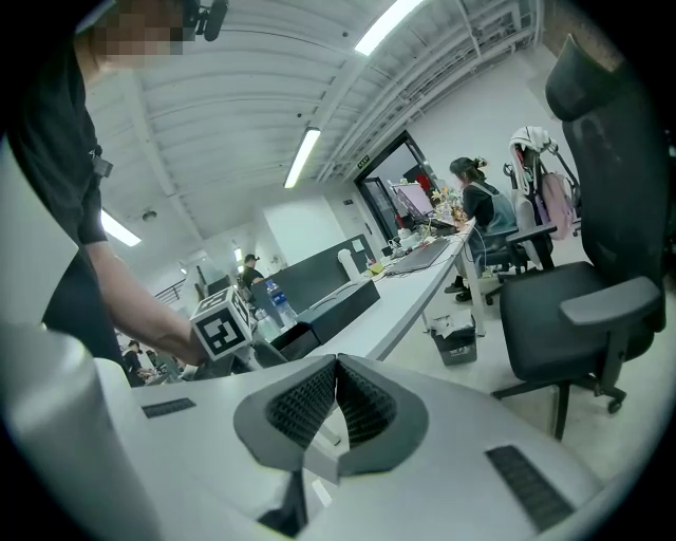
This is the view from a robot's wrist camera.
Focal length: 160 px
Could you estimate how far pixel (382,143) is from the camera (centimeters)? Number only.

289.9

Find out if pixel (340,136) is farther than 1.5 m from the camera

yes

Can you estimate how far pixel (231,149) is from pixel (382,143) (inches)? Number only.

117.7

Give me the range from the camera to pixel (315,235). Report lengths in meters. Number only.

3.092

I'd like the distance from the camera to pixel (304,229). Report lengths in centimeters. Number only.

299.3

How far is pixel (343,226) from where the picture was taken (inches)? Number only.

138.1

